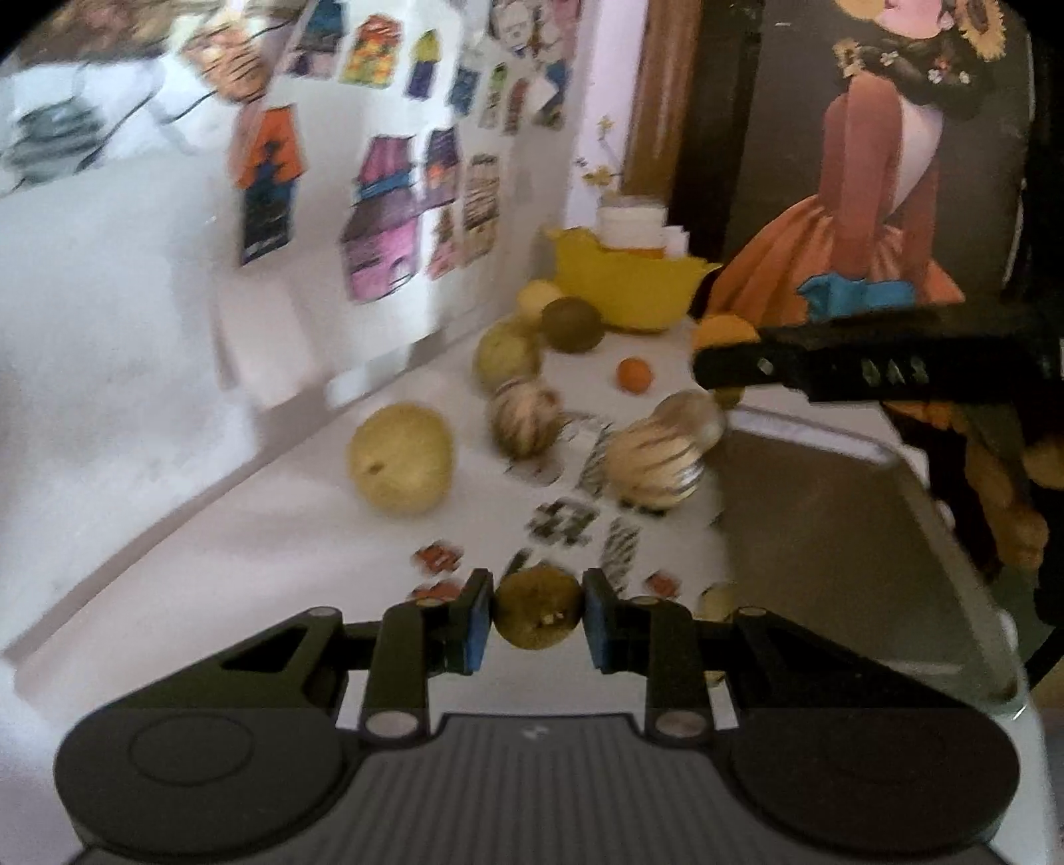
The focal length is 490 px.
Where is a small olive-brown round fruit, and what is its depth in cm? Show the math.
Location: (537, 608)
Edge pixels: (526, 569), (550, 647)
Size in pixels = √((550 − 526)² + (647 − 569)²) = 82 px
Actual size ≈ 2.2 cm
Depth = focal length × actual size / size in pixels = 490 × 2.2 / 82 = 13.1 cm
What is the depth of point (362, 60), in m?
0.190
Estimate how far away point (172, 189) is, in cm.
13.9
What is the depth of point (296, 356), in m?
0.235
